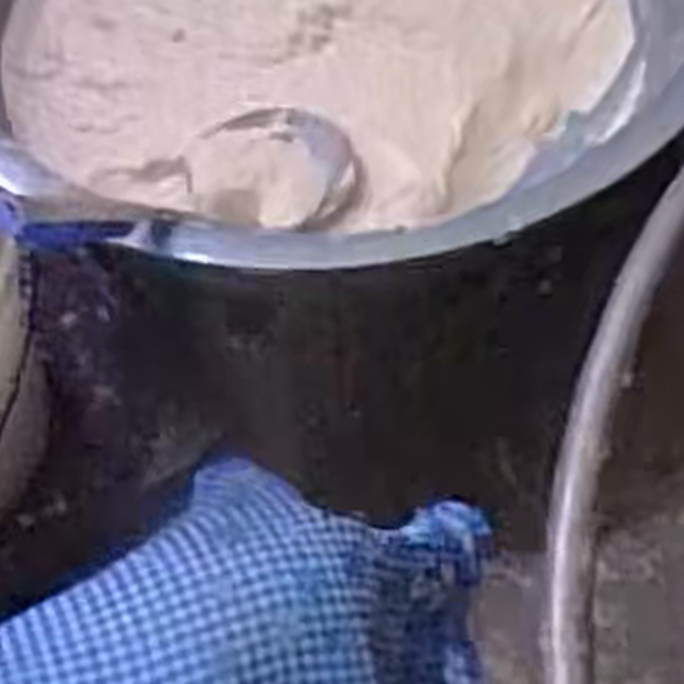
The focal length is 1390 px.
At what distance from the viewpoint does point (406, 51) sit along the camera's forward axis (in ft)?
3.25

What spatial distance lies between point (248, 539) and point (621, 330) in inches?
6.86

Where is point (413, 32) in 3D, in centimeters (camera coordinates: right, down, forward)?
(5.1, -22.3, 99.4)

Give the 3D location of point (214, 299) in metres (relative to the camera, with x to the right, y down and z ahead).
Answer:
(-0.094, -0.032, 1.021)

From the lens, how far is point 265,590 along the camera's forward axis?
22.57 inches

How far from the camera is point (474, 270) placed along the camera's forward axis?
97.0 centimetres

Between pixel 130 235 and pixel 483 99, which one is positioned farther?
pixel 483 99

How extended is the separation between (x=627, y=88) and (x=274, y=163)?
0.25 metres

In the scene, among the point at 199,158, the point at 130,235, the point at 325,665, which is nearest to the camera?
the point at 325,665

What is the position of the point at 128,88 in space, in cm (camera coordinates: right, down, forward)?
(-15.0, -17.8, 96.5)

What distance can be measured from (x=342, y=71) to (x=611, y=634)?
45.8 cm

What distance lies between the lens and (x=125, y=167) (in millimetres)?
945

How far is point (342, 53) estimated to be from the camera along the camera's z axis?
39.22 inches

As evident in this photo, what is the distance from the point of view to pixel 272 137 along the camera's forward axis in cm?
93.4

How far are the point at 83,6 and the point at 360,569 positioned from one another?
56.2 centimetres

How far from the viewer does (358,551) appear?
0.59m

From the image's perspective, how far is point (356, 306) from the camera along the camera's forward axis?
100.4 cm

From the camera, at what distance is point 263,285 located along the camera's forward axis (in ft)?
3.30

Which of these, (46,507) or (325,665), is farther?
(46,507)

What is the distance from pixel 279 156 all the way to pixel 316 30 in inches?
4.85

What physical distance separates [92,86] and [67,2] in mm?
71

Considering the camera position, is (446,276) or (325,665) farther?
(446,276)

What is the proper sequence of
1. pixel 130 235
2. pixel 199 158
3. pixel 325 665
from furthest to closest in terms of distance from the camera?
pixel 199 158, pixel 130 235, pixel 325 665
